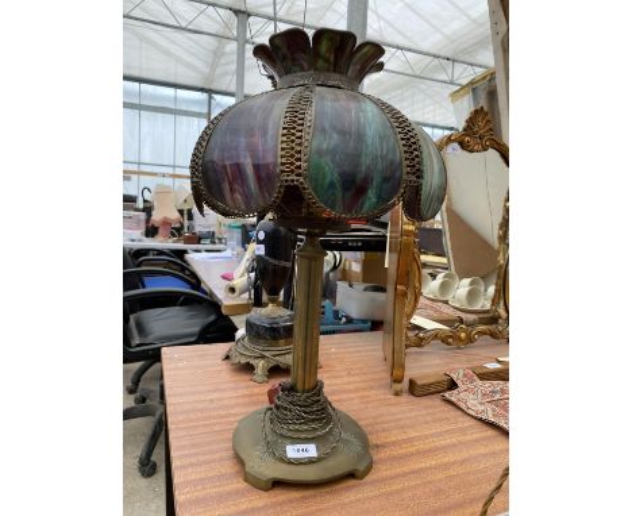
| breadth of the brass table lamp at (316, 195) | 31 centimeters |
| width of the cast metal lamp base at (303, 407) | 17 centimeters |
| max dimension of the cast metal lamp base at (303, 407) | 37 centimeters |
